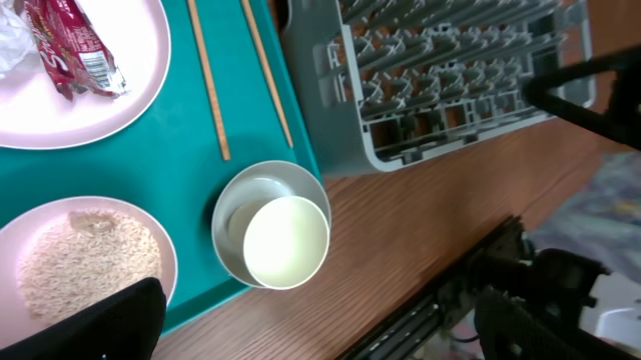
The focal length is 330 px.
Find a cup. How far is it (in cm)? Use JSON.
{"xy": [276, 228], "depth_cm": 28.1}
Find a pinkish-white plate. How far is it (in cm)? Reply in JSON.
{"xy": [45, 123], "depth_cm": 25.2}
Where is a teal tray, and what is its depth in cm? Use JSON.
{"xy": [156, 166], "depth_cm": 29.6}
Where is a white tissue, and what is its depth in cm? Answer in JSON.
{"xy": [18, 48], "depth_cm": 20.9}
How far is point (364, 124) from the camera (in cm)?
30.4
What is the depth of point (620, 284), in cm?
35.2
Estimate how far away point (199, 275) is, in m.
0.314
